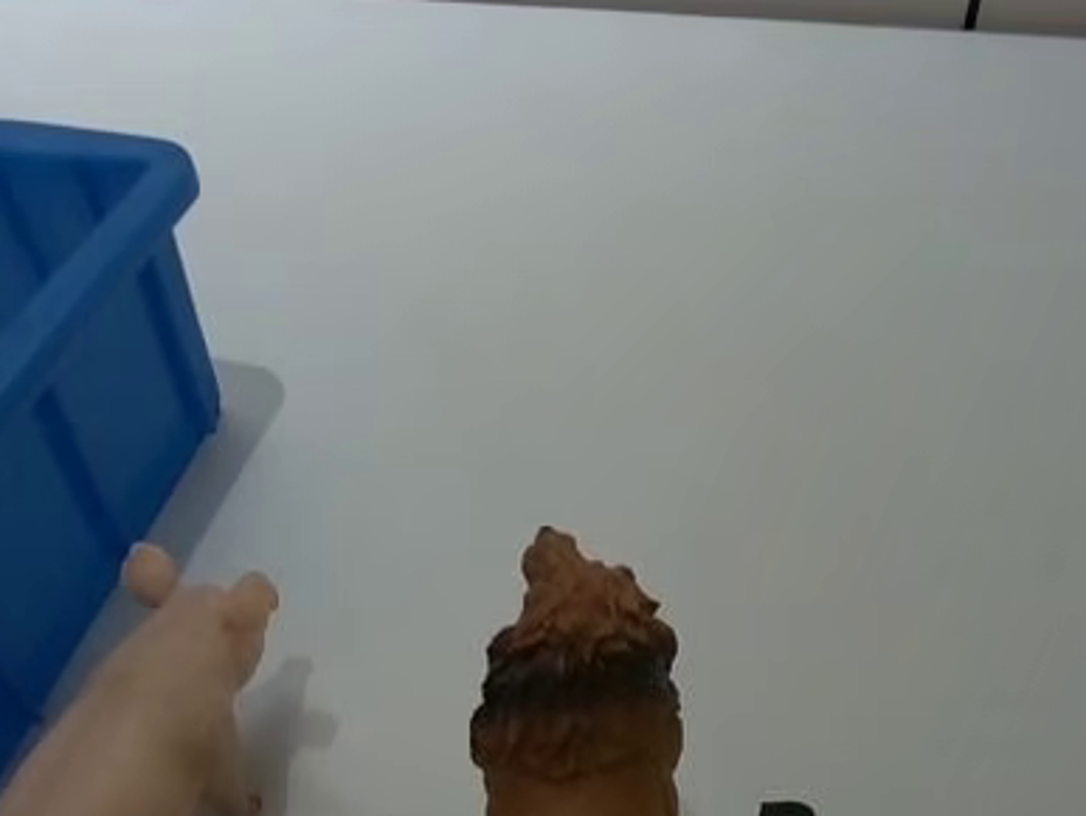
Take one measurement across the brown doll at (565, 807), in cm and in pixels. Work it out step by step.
True span ~ 2.8 cm
Edge pixels: (485, 807), (676, 807)
Apparent span = 676 - 485 = 191 px
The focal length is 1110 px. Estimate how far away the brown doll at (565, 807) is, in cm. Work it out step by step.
Distance from the camera = focal length * true span / apparent span = 1110 * 2.8 / 191 = 16.3 cm
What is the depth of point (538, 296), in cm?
34.0
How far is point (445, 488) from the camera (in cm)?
28.8
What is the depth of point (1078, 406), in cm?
30.3
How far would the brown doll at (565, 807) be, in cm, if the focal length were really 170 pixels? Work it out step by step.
Distance from the camera = focal length * true span / apparent span = 170 * 2.8 / 191 = 2.5 cm
